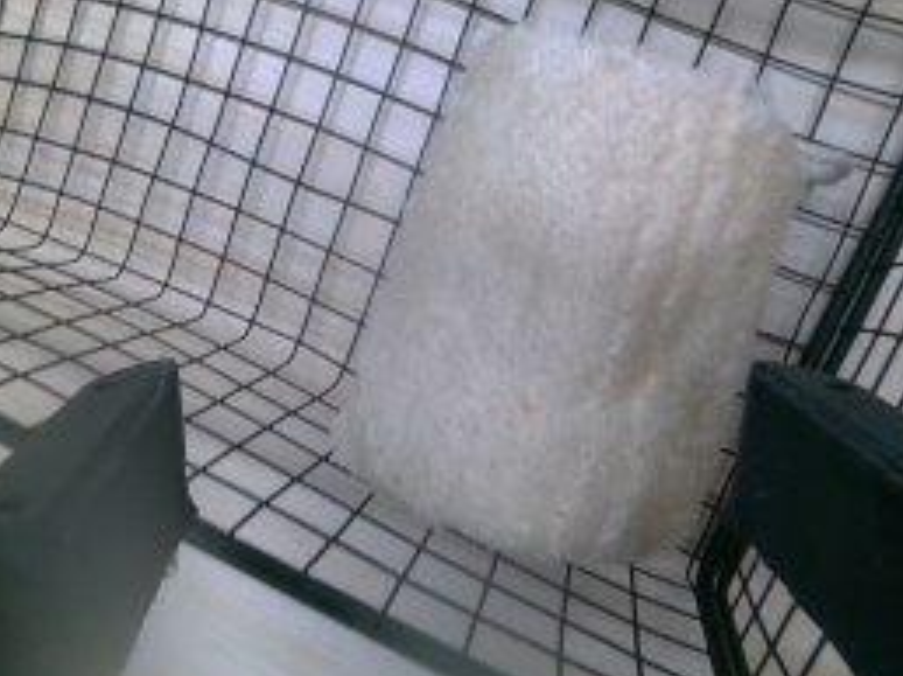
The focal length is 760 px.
[request] Can you tell whether the fuzzy cream roll at <537, 418> is broader than 40 mm?
[reply] yes
